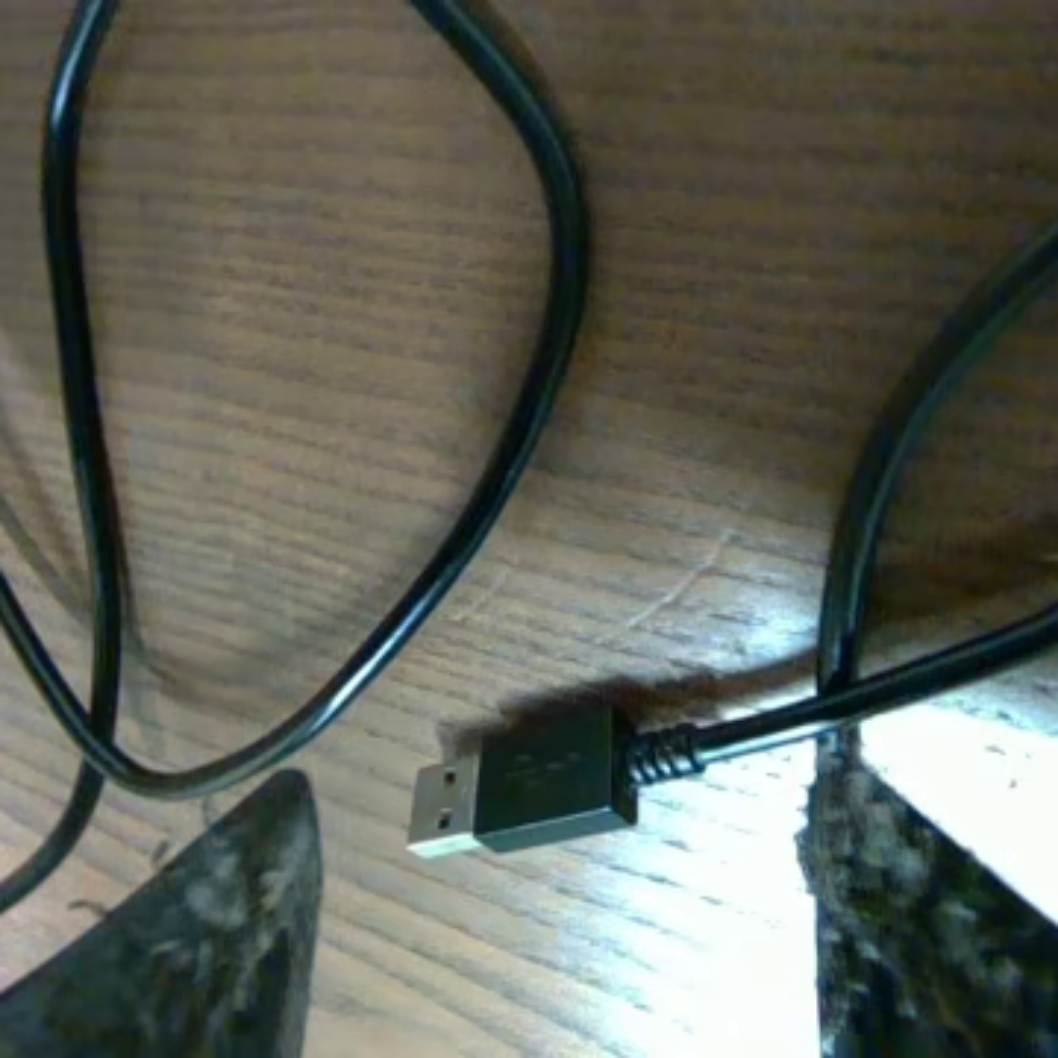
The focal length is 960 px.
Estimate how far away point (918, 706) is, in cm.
11.3
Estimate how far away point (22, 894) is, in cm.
19.8
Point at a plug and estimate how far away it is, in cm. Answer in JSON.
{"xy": [536, 792], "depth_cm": 12.5}
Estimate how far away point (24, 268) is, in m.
0.157
